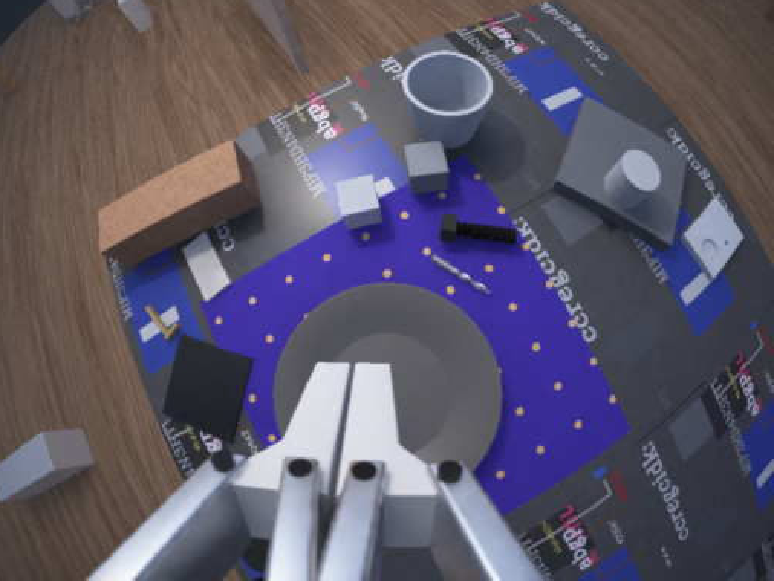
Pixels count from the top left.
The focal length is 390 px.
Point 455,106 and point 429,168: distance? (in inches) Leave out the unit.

4.4

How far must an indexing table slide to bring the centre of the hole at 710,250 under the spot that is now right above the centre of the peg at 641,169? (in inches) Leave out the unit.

5.4

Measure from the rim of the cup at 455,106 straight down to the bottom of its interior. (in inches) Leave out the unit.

2.6

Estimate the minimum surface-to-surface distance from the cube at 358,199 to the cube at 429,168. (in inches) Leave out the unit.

1.3

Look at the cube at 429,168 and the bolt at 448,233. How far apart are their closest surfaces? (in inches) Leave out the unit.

1.2

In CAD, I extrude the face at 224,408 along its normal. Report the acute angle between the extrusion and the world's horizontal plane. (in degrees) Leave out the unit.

90

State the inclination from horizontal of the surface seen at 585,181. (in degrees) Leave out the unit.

0

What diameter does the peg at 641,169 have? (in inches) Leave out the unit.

1.8

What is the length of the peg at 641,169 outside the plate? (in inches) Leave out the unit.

1.8

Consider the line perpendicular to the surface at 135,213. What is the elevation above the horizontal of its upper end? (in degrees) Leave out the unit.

90

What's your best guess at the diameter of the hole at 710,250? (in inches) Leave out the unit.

1.2

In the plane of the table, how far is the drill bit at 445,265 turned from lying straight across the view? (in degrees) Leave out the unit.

34

